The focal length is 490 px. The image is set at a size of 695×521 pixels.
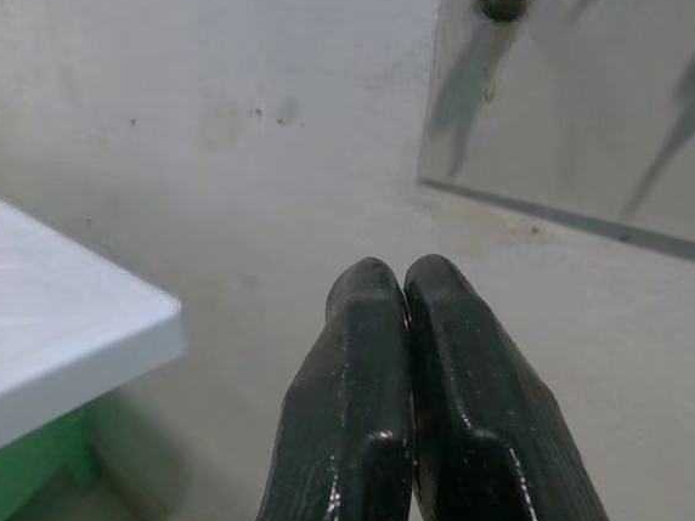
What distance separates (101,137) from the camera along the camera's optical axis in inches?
26.09

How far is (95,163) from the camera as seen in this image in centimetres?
69.9

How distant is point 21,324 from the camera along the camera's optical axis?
1.351 ft

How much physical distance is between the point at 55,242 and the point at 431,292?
61.2 cm

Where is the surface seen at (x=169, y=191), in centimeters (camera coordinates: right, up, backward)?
(-21.0, 8.2, -58.6)

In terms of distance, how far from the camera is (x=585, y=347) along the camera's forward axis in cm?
32.1

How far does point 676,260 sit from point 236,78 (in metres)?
0.378

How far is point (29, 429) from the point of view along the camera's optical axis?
346 millimetres

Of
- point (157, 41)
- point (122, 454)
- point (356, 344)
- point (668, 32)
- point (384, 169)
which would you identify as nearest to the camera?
point (356, 344)

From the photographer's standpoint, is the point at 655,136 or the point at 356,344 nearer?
the point at 356,344

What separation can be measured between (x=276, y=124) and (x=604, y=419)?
34.4 cm

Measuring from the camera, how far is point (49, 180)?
838 mm

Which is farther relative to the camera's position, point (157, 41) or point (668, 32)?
point (157, 41)

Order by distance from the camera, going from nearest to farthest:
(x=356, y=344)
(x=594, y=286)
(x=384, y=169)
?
(x=356, y=344)
(x=594, y=286)
(x=384, y=169)

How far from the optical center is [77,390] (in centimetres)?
36.6

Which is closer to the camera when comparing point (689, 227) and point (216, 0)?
point (689, 227)

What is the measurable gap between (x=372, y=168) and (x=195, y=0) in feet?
0.807

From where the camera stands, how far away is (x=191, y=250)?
59.3 centimetres

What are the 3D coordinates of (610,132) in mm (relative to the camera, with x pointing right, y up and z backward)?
(145, 71, -269)

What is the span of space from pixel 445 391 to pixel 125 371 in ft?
1.260

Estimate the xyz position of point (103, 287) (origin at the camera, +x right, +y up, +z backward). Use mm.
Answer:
(-228, -25, -467)

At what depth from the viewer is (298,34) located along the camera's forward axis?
0.392m

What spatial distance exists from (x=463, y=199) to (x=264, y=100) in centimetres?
20.8
